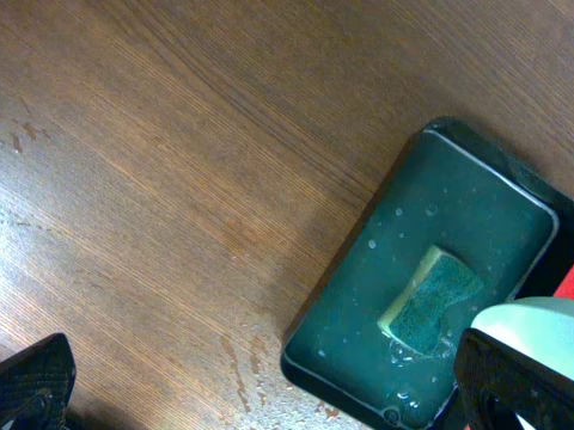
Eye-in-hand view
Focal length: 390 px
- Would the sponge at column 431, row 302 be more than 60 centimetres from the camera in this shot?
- No.
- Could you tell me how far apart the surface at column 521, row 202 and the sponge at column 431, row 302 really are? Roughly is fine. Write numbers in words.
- Fourteen centimetres.
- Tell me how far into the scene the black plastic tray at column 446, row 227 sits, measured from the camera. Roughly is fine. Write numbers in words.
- Thirty-eight centimetres.
